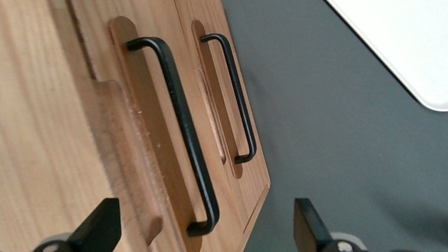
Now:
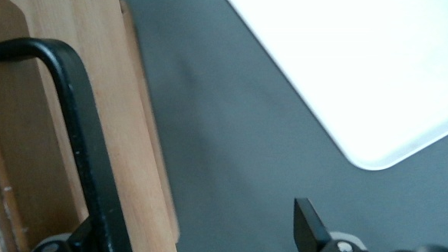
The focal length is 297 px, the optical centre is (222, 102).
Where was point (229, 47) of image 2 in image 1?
[308, 16]
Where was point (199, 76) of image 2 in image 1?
[283, 44]
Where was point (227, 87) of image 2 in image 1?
[308, 51]
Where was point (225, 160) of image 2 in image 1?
[308, 114]
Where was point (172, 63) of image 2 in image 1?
[258, 36]
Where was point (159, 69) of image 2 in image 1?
[247, 42]
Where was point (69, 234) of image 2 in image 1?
on the gripper
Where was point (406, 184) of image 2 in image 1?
out of view
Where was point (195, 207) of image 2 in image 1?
[283, 157]
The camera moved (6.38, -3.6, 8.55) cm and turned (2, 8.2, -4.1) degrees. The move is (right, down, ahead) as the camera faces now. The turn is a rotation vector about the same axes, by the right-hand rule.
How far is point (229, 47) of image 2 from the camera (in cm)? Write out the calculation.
In image 1: (308, 16)
Lens distortion: small
Without the rotation = (308, 16) rotated by (-2, -8.2, 4.1) degrees = (268, 34)
Parallax in x = 268 - 229 = 39 px
Pixels from centre = 268 - 222 = 46 px
Depth = (focal length * move right - pixels from centre * move ahead) / parallax = (297 * 6.38 - 46 * 8.55) / 39 = (1894.86 - 393.3) / 39 = 1501.56 / 39 = 38.5 cm
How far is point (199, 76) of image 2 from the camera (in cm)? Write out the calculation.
In image 1: (283, 44)
Lens distortion: small
Without the rotation = (283, 44) rotated by (-2, -8.2, 4.1) degrees = (243, 59)
Parallax in x = 243 - 199 = 44 px
Pixels from centre = 243 - 222 = 21 px
Depth = (focal length * move right - pixels from centre * move ahead) / parallax = (297 * 6.38 - 21 * 8.55) / 44 = (1894.86 - 179.55) / 44 = 1715.31 / 44 = 39.0 cm
